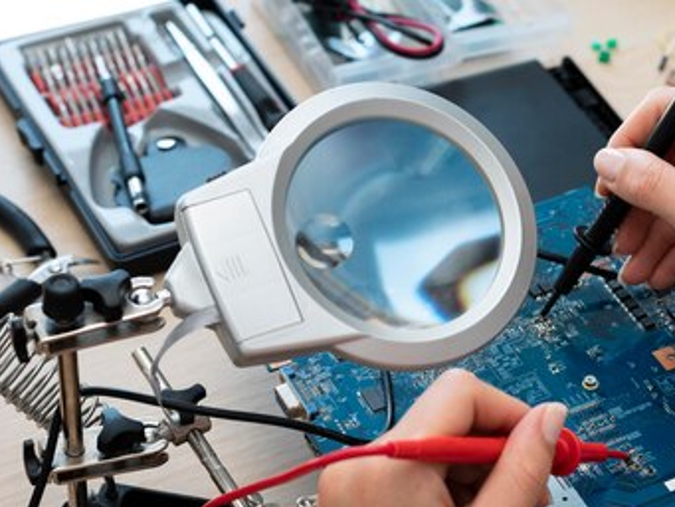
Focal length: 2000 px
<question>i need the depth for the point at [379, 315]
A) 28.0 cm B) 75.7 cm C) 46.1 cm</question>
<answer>B</answer>
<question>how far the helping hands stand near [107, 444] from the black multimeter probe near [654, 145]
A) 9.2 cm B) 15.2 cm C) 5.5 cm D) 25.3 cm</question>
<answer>D</answer>
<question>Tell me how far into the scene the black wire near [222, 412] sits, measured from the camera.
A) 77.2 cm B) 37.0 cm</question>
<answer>A</answer>
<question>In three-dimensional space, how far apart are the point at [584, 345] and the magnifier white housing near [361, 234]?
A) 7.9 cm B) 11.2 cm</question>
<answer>B</answer>
